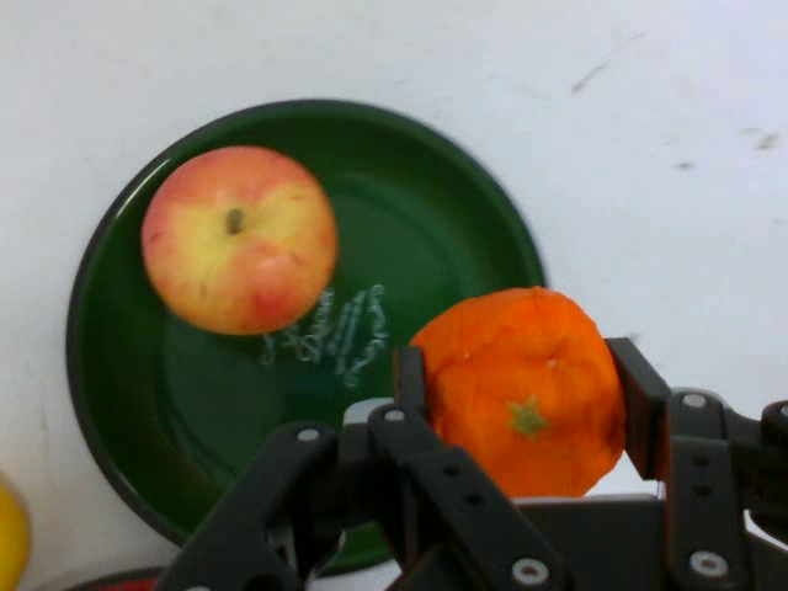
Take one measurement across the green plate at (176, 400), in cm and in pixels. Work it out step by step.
Real span ≈ 21.2 cm
Edge pixels: (77, 413), (457, 147)
Span in the image = √((457 - 77)² + (413 - 147)²) = 464 px
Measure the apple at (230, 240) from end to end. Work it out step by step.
Real span ≈ 8.1 cm
Edge pixels: (142, 240), (336, 240)
Span in the image = 336 - 142 = 194 px
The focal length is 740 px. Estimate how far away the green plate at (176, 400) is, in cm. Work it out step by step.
Depth = focal length × real span / span in the image = 740 × 21.2 / 464 = 33.8 cm
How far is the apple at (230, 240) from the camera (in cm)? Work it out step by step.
Depth = focal length × real span / span in the image = 740 × 8.1 / 194 = 30.9 cm
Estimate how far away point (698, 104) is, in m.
0.401
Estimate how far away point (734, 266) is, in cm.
38.2
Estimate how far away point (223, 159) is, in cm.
31.5
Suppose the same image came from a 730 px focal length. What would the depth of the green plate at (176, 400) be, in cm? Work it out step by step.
Depth = focal length × real span / span in the image = 730 × 21.2 / 464 = 33.4 cm
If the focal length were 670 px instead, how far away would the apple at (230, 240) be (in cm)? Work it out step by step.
Depth = focal length × real span / span in the image = 670 × 8.1 / 194 = 28.0 cm
